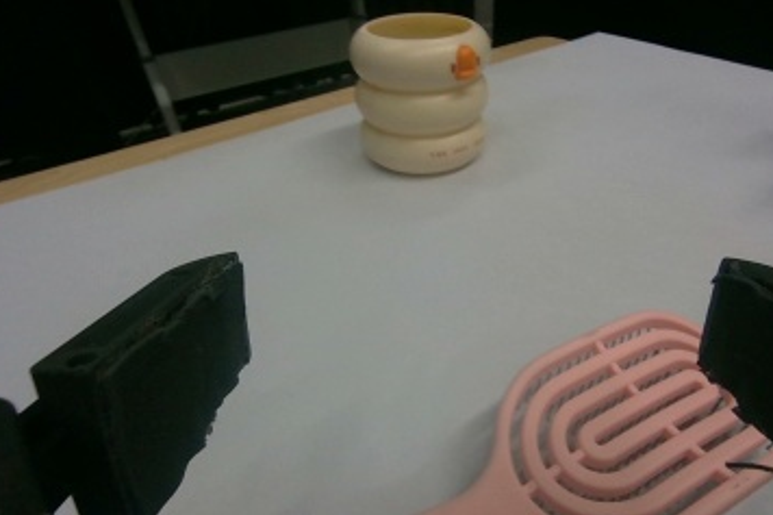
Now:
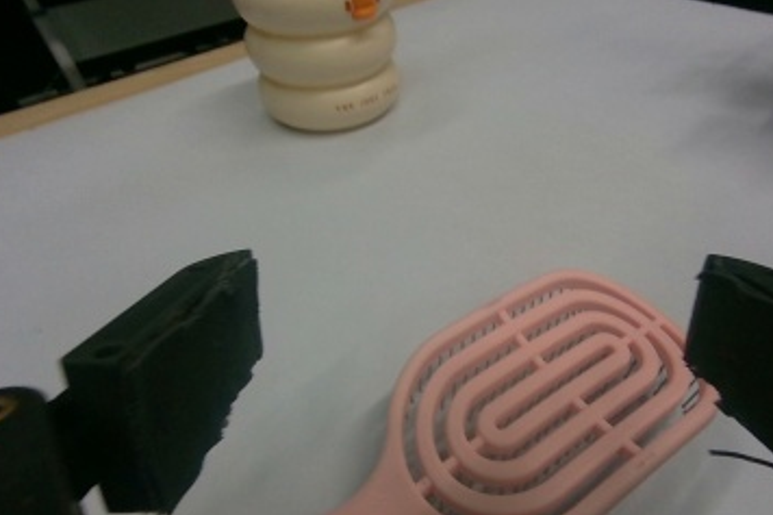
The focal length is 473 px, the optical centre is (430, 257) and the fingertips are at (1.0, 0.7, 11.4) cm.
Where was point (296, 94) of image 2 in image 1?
[395, 140]
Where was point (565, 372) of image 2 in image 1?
[658, 401]
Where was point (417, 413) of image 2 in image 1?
[523, 424]
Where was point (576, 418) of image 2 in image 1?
[670, 441]
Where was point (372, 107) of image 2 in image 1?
[462, 155]
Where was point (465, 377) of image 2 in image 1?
[567, 395]
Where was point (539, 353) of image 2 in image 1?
[633, 382]
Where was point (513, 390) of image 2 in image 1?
[610, 412]
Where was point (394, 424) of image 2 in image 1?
[502, 431]
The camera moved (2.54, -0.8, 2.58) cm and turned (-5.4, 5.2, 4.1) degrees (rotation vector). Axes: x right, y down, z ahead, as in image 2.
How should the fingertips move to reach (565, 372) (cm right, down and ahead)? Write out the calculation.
Match in image 1: (658, 401)
Lens distortion: small
Corrected for the turn = (658, 401) rotated by (5.4, -5.2, -4.1) degrees = (610, 335)
Parallax in x = 610 − 565 = 45 px
Pixels from centre = 610 − 430 = 180 px
Depth = (focal length × move right − pixels from centre × move ahead) / parallax = (473 × 2.54 − 180 × 2.58) / 45 = (1201.42 − 464.4) / 45 = 737.02 / 45 = 16.4 cm
Right of the camera = (x − centre x) × depth / focal length = (565 − 430) × 16.4 / 473 = 4.7 cm
Down from the camera = (y − centre y) × depth / focal length = (372 − 257) × 16.4 / 473 = 4.0 cm
Offset = (right, down, depth) − fingertips = (4.7, 4.0, 16.4) − (1.0, 0.7, 11.4) = (3.7, 3.3, 5.0) cm
Would the fingertips close on that exact spot? no
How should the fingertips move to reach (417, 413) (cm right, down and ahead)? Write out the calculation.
Match in image 1: (523, 424)
Lens distortion: small
Corrected for the turn = (523, 424) rotated by (5.4, -5.2, -4.1) degrees = (487, 368)
Parallax in x = 487 − 417 = 70 px
Pixels from centre = 487 − 430 = 57 px
Depth = (focal length × move right − pixels from centre × move ahead) / parallax = (473 × 2.54 − 57 × 2.58) / 70 = (1201.42 − 147.06) / 70 = 1054.36 / 70 = 15.1 cm
Right of the camera = (x − centre x) × depth / focal length = (417 − 430) × 15.1 / 473 = -0.4 cm
Down from the camera = (y − centre y) × depth / focal length = (413 − 257) × 15.1 / 473 = 5.0 cm
Offset = (right, down, depth) − fingertips = (-0.4, 5.0, 15.1) − (1.0, 0.7, 11.4) = (-1.4, 4.3, 3.7) cm
Would the fingertips close on that exact spot? no
